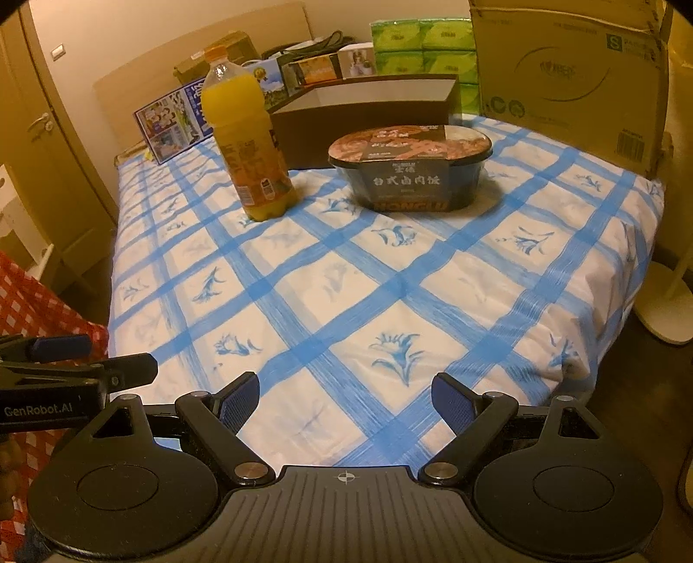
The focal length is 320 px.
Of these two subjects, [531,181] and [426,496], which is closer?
[426,496]

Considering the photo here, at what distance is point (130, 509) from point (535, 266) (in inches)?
14.38

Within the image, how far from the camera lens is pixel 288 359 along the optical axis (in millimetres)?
293

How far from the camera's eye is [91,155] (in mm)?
1290

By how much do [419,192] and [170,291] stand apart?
35.9cm

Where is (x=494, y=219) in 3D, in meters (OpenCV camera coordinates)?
(0.187, -0.099, 0.368)

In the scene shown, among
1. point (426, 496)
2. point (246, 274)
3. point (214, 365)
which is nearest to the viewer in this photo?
point (426, 496)

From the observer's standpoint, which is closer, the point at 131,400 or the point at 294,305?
the point at 131,400

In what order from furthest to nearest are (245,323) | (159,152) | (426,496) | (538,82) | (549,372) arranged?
(159,152) > (538,82) > (245,323) > (549,372) > (426,496)

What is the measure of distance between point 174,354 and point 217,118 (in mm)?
310

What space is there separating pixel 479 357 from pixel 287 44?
2.054m

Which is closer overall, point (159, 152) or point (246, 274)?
point (246, 274)

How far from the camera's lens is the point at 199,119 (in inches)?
36.44

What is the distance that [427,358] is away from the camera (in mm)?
262

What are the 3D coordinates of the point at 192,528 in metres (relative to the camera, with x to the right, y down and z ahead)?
(-0.024, 0.037, 0.038)

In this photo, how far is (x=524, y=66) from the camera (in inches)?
17.23

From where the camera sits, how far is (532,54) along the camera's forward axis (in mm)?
403

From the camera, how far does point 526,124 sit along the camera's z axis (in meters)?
0.534

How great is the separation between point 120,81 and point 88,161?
0.495 m

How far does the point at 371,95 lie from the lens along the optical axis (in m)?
0.629

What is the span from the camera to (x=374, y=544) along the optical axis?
3.9cm

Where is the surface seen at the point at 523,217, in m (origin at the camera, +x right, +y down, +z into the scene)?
(0.227, -0.103, 0.358)

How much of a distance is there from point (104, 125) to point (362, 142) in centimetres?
177.8
